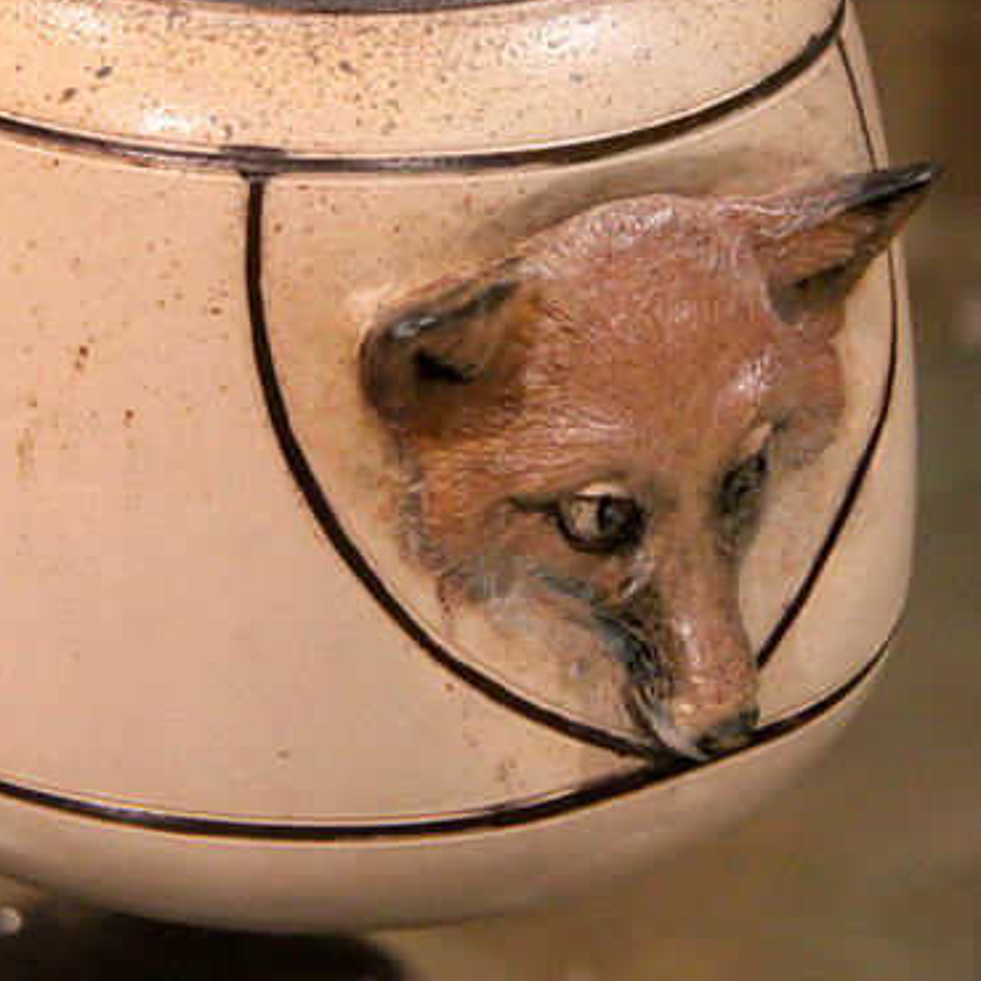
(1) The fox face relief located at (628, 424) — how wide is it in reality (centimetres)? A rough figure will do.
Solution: 6 centimetres
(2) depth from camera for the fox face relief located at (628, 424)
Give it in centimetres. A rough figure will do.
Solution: 55 centimetres
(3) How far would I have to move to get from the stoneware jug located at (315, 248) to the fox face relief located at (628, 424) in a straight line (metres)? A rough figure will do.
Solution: 0.05 metres
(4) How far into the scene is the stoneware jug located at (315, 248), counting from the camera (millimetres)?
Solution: 548 millimetres
